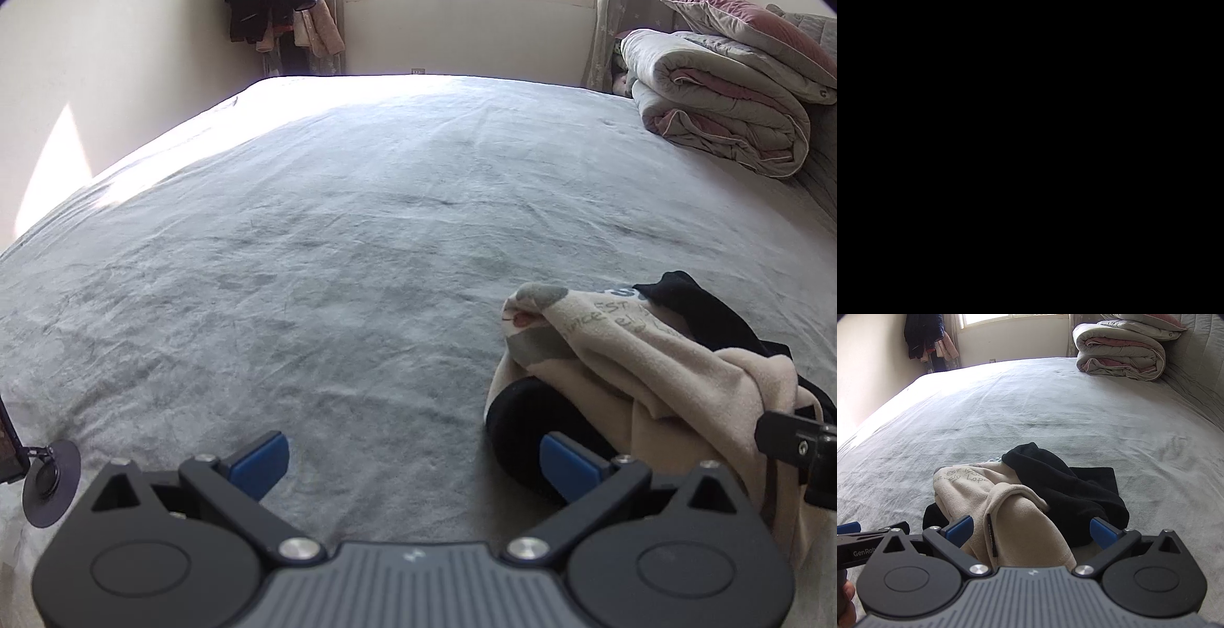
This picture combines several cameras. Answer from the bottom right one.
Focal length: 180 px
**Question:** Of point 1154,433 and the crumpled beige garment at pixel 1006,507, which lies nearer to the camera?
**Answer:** the crumpled beige garment at pixel 1006,507

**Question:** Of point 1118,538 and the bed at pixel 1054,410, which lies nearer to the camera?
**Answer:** point 1118,538

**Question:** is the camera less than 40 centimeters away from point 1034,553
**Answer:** yes

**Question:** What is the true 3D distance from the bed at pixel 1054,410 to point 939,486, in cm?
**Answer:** roughly 39.7 centimeters

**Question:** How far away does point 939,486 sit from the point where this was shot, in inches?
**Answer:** roughly 8.2 inches

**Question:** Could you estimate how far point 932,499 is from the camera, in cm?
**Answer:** roughly 29.6 centimeters

